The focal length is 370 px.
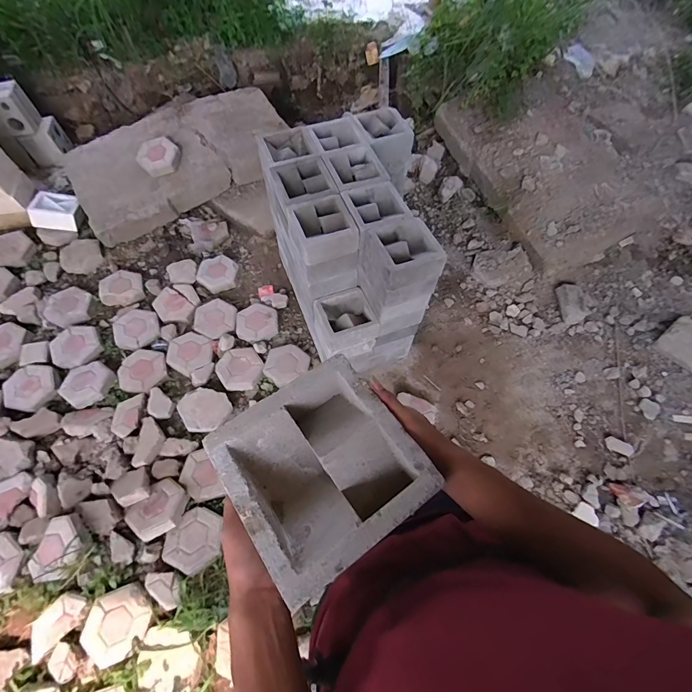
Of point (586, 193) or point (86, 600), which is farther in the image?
point (586, 193)

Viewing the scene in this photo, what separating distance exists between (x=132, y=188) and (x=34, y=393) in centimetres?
111.0

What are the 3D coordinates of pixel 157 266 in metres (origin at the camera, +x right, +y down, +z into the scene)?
(-1.018, -0.429, 1.976)

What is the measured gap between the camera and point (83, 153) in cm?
202.6

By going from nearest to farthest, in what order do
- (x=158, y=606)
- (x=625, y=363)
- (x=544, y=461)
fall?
(x=158, y=606), (x=544, y=461), (x=625, y=363)

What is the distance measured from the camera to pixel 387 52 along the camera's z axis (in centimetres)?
224.6

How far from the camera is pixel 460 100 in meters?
1.990

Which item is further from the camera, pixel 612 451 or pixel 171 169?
pixel 171 169

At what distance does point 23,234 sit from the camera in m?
1.965

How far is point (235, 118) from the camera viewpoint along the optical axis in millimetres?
2059

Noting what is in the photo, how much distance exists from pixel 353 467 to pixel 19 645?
1495mm

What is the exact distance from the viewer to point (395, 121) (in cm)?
150.0

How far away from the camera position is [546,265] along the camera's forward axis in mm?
1878

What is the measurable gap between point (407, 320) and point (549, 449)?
856 mm

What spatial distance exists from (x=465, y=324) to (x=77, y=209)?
7.008ft

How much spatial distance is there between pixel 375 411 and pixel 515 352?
1610 millimetres

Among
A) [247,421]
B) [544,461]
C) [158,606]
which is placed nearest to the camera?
[247,421]

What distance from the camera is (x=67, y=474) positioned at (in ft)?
4.639

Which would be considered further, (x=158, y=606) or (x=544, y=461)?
(x=544, y=461)

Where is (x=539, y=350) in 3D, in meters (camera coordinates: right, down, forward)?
(0.959, 0.024, 1.820)

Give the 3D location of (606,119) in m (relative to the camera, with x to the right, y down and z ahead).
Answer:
(1.444, -1.259, 2.035)

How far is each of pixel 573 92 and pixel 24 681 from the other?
3.448 m

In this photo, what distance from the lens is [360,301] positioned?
1456 millimetres
